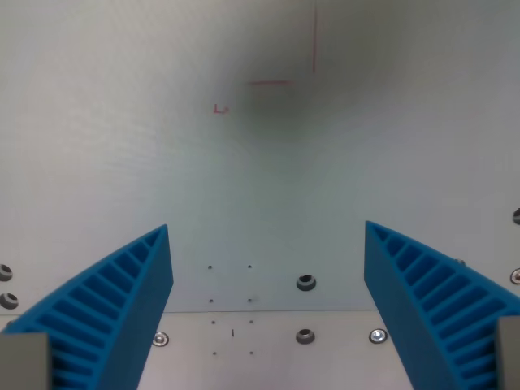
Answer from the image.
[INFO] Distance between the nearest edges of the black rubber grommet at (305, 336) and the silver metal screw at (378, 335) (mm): 54 mm
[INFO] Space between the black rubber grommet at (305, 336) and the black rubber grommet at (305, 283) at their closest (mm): 42 mm
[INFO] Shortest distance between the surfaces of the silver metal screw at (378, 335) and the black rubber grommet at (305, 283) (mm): 76 mm
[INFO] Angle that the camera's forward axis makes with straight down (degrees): 23 deg
